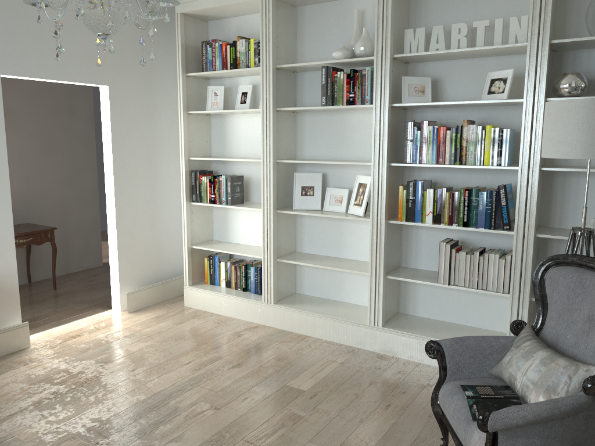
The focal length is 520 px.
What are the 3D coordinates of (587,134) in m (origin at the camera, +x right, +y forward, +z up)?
(1.30, 2.31, 0.40)

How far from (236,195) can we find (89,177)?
2.52 m

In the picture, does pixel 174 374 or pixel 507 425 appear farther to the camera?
pixel 174 374

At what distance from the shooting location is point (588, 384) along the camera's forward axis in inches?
75.6

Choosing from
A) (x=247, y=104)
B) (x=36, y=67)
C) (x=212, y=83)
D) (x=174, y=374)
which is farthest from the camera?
(x=212, y=83)

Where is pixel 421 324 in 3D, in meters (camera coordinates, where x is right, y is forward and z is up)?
(0.92, 3.83, -0.75)

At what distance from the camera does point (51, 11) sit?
12.8 feet

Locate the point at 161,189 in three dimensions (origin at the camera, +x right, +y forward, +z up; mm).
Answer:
(-1313, 4988, 323)

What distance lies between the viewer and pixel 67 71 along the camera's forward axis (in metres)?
4.06

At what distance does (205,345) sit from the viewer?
155 inches

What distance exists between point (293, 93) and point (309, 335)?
200 cm

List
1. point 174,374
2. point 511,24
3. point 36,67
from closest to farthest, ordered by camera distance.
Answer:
point 511,24 < point 174,374 < point 36,67

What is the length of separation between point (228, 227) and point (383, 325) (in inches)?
73.7

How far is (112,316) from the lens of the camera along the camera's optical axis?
15.0ft

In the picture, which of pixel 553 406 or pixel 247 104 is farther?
pixel 247 104

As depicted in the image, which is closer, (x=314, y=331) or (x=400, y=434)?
(x=400, y=434)

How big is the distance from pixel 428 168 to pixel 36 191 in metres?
4.22

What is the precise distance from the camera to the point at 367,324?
3.83 meters

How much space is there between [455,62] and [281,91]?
135 cm

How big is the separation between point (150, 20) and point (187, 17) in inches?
104

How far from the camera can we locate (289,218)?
14.5 ft

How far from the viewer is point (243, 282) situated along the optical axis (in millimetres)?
4628

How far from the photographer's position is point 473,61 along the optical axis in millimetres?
3544
